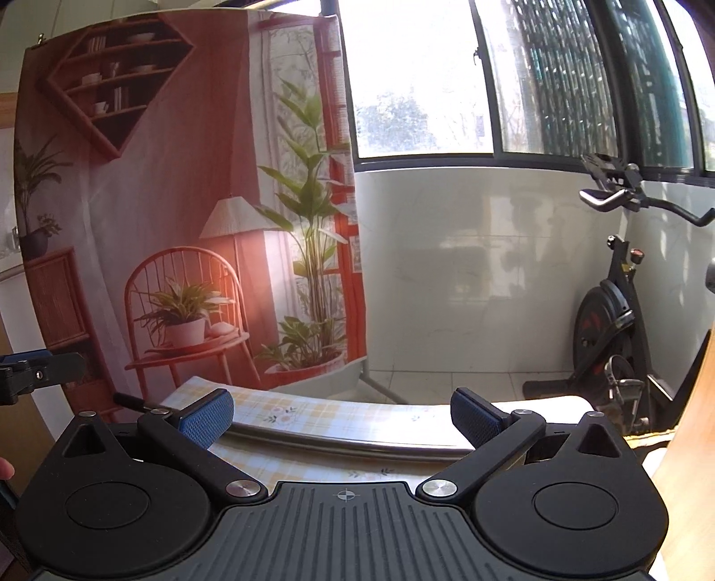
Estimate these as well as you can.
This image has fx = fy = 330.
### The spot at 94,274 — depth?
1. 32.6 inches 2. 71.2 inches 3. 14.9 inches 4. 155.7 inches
1.

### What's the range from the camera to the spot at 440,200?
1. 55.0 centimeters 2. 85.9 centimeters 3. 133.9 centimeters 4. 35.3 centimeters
3.

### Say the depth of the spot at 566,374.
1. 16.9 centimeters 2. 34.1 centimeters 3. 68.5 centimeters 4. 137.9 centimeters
4.

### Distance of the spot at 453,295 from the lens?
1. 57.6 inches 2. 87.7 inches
1.

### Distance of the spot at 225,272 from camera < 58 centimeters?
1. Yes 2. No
2.

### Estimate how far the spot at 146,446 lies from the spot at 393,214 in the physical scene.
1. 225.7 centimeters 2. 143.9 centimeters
2.

